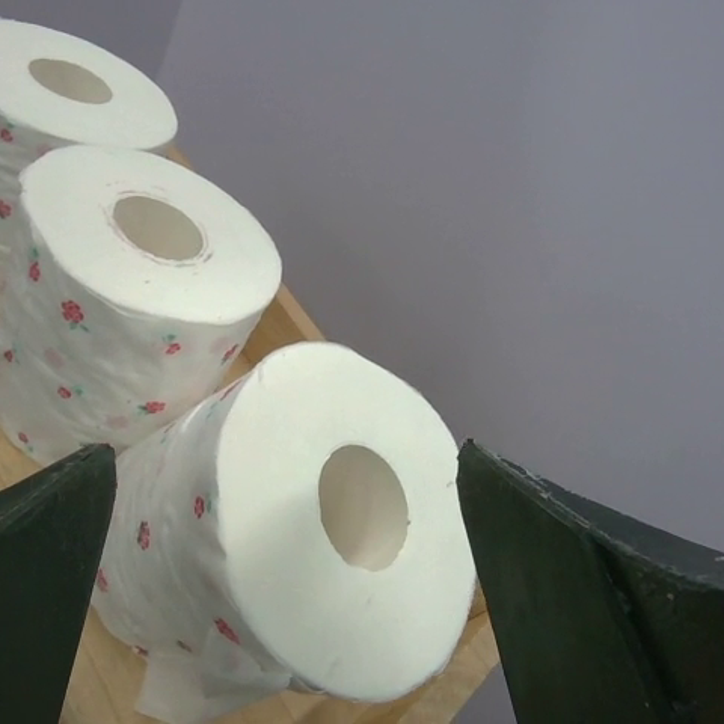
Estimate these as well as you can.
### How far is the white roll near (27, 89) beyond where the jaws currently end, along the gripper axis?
Close to 18.4cm.

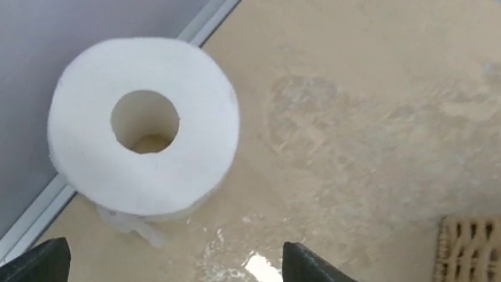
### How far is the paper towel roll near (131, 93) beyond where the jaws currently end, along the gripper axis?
Close to 12.7cm.

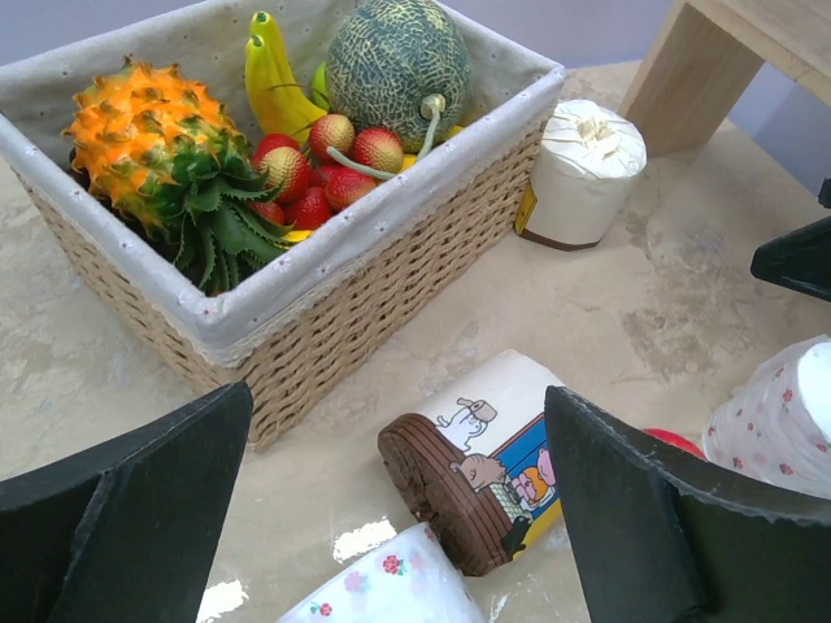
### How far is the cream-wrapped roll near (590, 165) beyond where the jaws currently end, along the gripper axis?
Close to 32.1cm.

